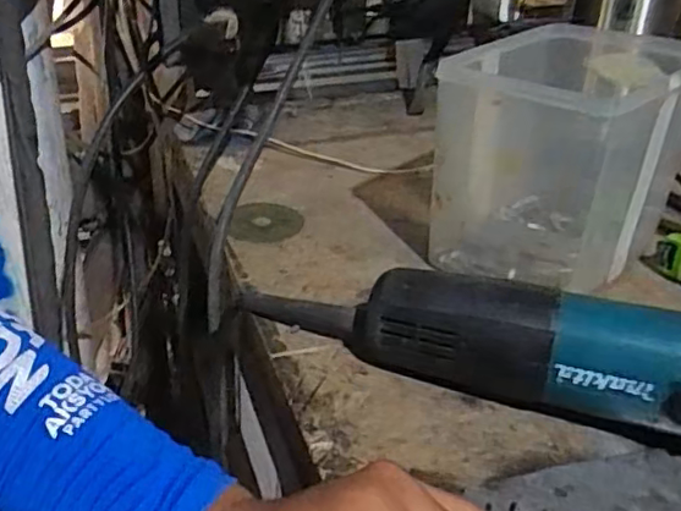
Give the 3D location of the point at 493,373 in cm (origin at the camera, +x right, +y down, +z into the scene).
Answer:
(8.2, 6.4, 40.1)

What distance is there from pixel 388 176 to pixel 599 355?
0.337 metres

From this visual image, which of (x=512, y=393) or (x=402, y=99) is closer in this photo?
(x=512, y=393)

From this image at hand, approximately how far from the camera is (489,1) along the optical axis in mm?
790

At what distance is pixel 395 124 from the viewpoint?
0.819m

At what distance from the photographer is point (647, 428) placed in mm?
391

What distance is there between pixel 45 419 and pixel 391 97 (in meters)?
0.685

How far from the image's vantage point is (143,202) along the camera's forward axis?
103.6 centimetres

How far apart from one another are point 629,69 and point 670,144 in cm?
6.5

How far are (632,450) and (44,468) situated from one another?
29.7cm

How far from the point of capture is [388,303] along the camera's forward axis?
0.413 metres

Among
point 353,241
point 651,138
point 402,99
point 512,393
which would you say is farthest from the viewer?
point 402,99

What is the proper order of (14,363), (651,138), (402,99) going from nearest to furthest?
(14,363)
(651,138)
(402,99)

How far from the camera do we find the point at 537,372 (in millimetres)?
391

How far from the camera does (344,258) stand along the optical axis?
55.7 cm

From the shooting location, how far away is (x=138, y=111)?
3.065ft

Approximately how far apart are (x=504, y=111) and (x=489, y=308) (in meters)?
0.137

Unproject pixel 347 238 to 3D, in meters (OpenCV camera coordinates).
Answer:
(0.004, -0.014, 0.581)

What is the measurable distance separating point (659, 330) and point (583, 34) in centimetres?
28.6

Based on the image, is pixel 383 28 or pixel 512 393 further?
pixel 383 28

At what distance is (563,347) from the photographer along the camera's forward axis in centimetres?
38.5

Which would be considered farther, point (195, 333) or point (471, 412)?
point (195, 333)

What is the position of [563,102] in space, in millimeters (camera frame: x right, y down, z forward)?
(126, -90, 423)
